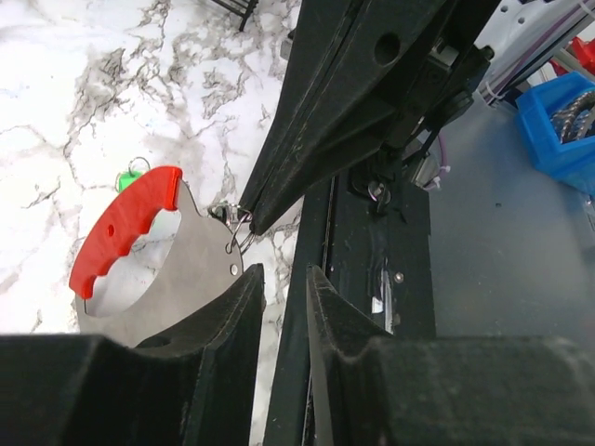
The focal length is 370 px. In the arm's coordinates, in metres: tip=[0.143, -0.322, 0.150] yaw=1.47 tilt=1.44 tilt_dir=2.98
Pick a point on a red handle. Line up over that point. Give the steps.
Red handle: at (126, 218)
Spot straight below the gripper: (205, 347)
Gap right in the image ≈ -0.065 m
Gap up in the image ≈ 0.035 m
Image right, in the arm's axes = (cos(yaw), sin(yaw)) = (cos(1.47), sin(1.47)) = (0.101, 0.995)
Image up, in the arm's axes = (-sin(yaw), cos(yaw)) = (-0.995, 0.101)
Move = gap right × image right + gap up × image up = -0.065 × (0.101, 0.995) + 0.035 × (-0.995, 0.101) = (-0.041, -0.061) m
Target = tip + move = (0.143, -0.322) + (-0.041, -0.061) = (0.102, -0.383) m
Length of the move = √((-0.041)² + (-0.061)²) = 0.073 m
Lined up before moving (within 0.02 m)? 0.073 ≥ 0.02, so no
